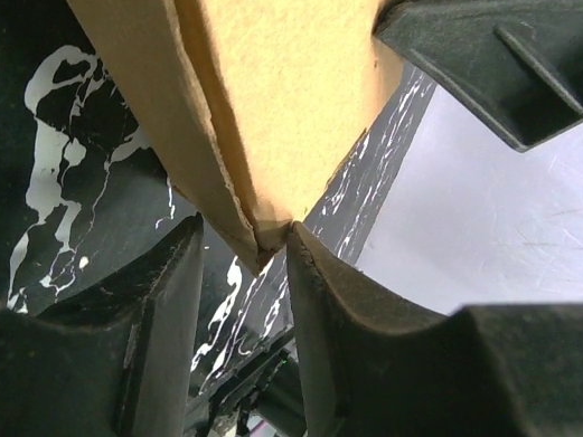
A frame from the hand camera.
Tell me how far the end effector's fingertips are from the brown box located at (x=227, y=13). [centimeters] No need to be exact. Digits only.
9

